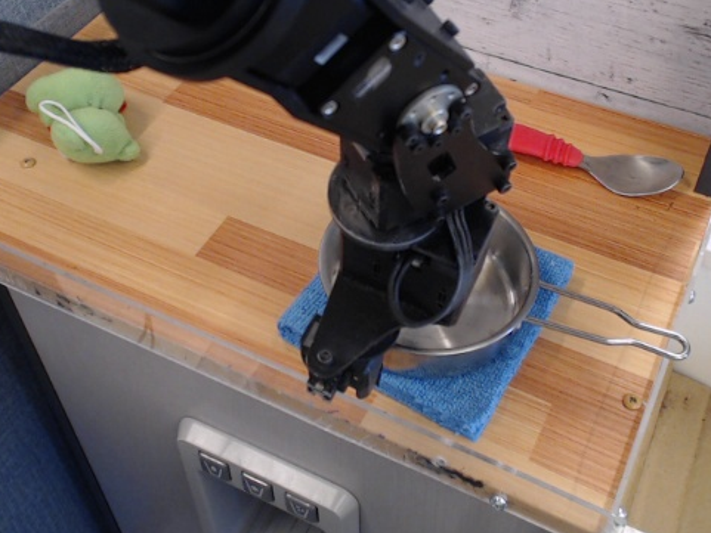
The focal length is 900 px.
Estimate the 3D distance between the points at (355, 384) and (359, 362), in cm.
1.4
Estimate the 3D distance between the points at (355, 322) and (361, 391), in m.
0.036
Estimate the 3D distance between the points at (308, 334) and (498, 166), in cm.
10.6
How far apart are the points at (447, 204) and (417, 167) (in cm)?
3.3
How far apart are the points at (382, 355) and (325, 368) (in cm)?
3.1
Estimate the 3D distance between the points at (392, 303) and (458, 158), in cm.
8.8
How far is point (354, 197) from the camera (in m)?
0.289
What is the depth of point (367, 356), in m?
0.324
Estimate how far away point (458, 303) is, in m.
0.305
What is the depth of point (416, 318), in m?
0.317
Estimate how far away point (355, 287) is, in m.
0.322
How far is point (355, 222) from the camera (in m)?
0.285
